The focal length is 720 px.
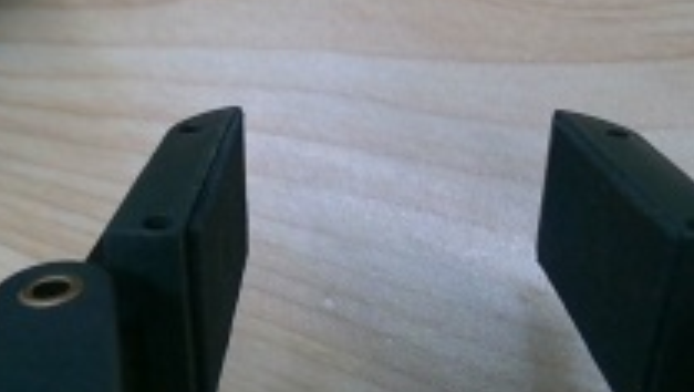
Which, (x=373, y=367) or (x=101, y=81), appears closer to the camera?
(x=373, y=367)

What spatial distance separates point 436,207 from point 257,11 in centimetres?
6.4

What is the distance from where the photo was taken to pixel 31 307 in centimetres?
6.7

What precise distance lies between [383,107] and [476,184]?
25mm

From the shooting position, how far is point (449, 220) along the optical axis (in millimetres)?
130

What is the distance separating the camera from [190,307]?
77 millimetres

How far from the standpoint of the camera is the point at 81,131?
152mm

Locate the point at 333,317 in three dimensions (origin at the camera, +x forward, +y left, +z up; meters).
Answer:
(0.125, 0.002, -0.021)

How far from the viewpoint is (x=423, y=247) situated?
0.128 metres

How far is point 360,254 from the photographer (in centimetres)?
13.0

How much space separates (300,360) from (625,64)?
8.3 cm

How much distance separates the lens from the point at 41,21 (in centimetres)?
17.0

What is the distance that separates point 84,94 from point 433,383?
9.7 centimetres

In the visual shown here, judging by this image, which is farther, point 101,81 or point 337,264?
point 101,81

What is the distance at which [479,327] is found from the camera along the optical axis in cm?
12.1

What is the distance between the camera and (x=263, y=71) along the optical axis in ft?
0.499

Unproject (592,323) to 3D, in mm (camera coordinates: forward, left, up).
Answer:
(92, -31, -16)

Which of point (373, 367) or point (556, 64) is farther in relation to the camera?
point (556, 64)

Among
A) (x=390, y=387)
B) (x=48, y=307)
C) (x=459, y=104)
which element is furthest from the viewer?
(x=459, y=104)

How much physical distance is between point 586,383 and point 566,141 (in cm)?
4.1

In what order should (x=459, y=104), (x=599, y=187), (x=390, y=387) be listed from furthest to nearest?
(x=459, y=104) → (x=390, y=387) → (x=599, y=187)

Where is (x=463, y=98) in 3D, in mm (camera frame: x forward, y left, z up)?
(142, -23, 19)
